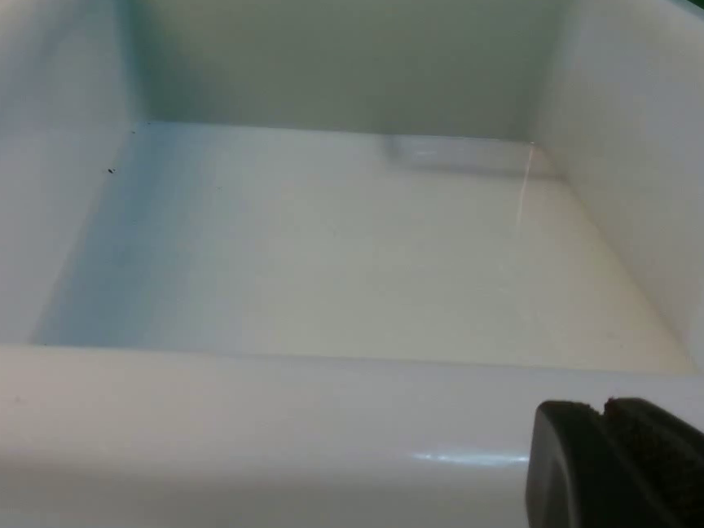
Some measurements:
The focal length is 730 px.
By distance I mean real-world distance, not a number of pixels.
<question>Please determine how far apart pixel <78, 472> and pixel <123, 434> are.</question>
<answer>approximately 1.1 centimetres</answer>
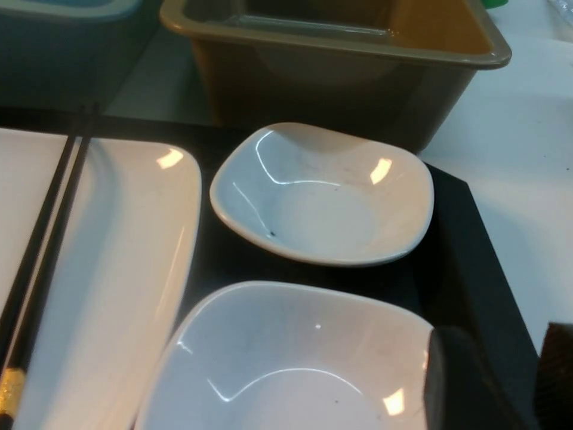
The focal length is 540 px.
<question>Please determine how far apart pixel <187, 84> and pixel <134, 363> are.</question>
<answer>approximately 25.7 centimetres</answer>
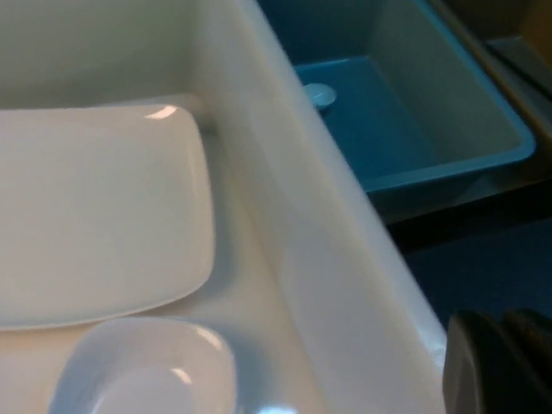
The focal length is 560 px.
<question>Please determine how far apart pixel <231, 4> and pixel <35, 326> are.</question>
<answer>approximately 32.2 centimetres</answer>
